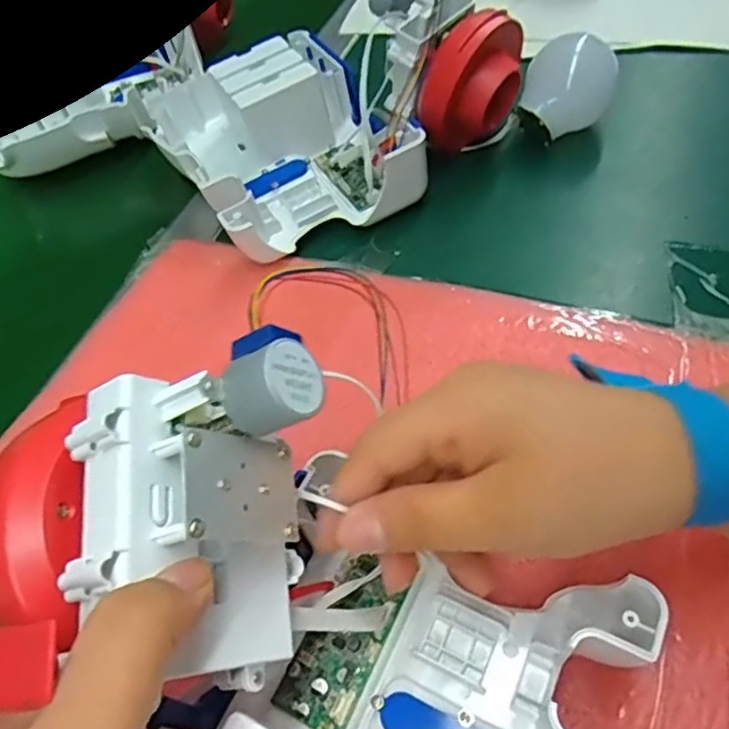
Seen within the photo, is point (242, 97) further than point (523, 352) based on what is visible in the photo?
Yes

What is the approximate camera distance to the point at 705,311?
0.342 meters

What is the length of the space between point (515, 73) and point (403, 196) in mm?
108

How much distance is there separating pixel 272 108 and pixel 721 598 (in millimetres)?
379

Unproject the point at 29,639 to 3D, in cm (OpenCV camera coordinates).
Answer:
(-7.1, 5.8, 13.3)

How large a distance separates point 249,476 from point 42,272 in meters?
0.455

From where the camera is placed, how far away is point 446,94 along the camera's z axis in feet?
1.289

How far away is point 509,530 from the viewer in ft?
0.597

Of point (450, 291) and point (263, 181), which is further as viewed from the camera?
point (263, 181)

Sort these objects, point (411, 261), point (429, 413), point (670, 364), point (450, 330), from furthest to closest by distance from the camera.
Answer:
point (411, 261) → point (450, 330) → point (670, 364) → point (429, 413)

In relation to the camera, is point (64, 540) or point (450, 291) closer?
point (64, 540)

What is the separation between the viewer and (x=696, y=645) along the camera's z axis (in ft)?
0.776

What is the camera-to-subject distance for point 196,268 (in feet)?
1.297

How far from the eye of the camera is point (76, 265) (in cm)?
54.8

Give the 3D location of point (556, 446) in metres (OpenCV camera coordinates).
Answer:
(0.055, 0.024, 0.182)

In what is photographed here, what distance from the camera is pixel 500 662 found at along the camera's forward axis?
232 millimetres

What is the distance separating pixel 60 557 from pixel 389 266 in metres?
0.273

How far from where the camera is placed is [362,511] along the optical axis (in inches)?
7.88

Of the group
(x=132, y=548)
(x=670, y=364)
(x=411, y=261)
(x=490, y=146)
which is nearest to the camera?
(x=132, y=548)

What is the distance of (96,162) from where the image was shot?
513 millimetres

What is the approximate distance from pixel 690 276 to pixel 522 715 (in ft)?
0.830

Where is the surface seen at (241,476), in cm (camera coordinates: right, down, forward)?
(-3.5, 3.2, 18.1)

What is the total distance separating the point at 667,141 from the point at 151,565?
0.465m
